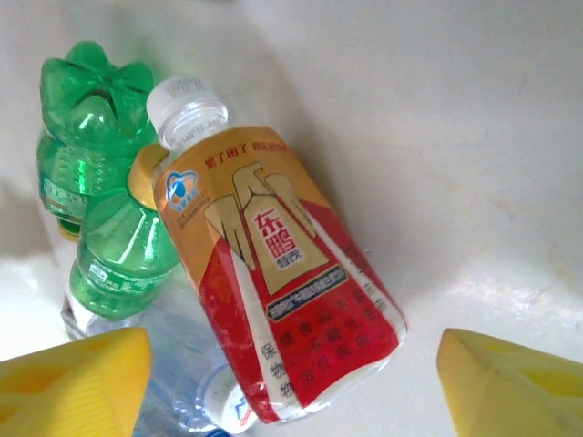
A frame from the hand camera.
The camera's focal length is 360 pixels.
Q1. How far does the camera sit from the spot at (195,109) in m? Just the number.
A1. 0.138

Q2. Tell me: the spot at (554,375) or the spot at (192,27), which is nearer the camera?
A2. spot at (554,375)

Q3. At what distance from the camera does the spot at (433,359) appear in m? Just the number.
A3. 0.140

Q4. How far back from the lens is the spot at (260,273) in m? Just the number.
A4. 0.108

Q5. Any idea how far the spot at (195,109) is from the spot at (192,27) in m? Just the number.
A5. 0.066

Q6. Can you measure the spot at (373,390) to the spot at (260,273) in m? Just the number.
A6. 0.099

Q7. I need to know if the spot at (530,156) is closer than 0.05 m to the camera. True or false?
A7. false

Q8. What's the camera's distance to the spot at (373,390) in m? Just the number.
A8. 0.166

